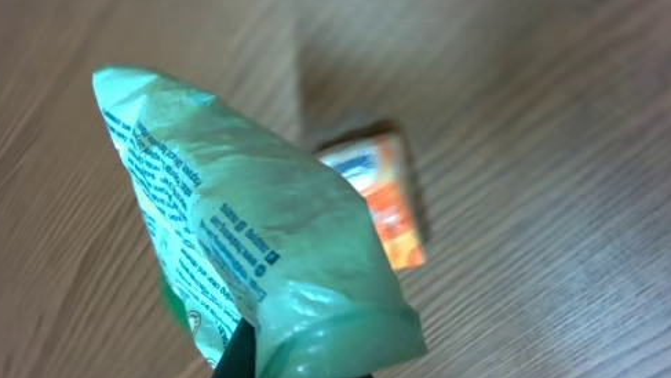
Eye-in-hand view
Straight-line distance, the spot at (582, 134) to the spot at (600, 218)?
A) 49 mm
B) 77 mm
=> A
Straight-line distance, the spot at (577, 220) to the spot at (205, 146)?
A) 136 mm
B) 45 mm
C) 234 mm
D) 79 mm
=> C
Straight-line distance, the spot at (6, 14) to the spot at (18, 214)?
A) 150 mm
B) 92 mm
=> A
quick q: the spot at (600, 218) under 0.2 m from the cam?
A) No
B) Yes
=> A
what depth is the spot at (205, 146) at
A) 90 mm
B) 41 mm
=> A
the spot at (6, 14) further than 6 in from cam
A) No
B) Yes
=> B
